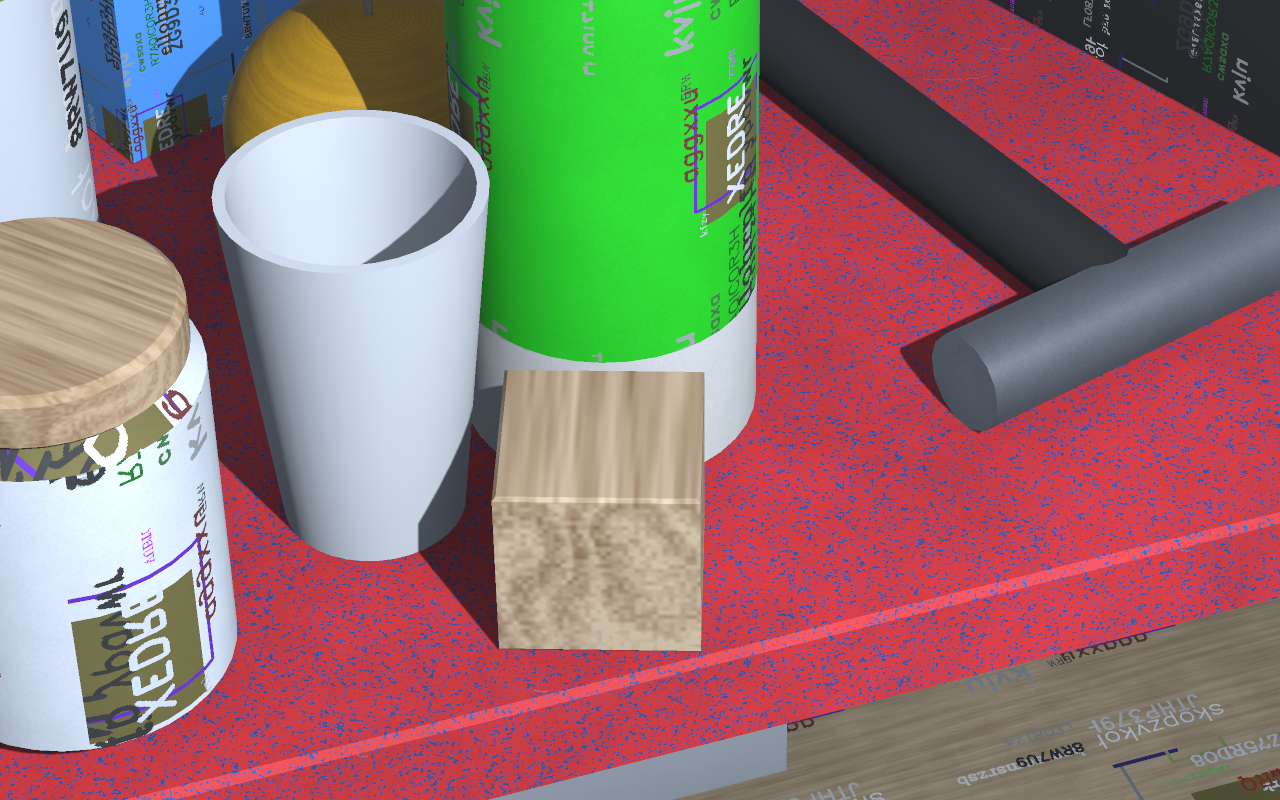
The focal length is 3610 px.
Q1. How far does the surface at column 911, row 715 sit from the cup located at column 363, row 331? Use a full sentence.
A1. distance from the cup located at column 363, row 331 to the surface at column 911, row 715 is roughly 50.8 inches

Q2. Which object, the surface at column 151, row 43 or the cup located at column 363, row 331, has more distance to the camera? Use a full sentence.
A2. Of the surface at column 151, row 43 and the cup located at column 363, row 331, the more distant from the viewpoint is the surface at column 151, row 43.

Q3. What depth does the camera see the cube located at column 600, row 510 at? Use a full sentence.
A3. The picture puts the cube located at column 600, row 510 at a depth of 33.0 inches.

Q4. depth of the surface at column 949, row 256
Use a full sentence.
A4. The camera is separated from the surface at column 949, row 256 by 38.8 inches.

Q5. Quick one: depth of the surface at column 911, row 715? Use a full sentence.
A5. The surface at column 911, row 715 has a depth from the camera of 82.4 inches.

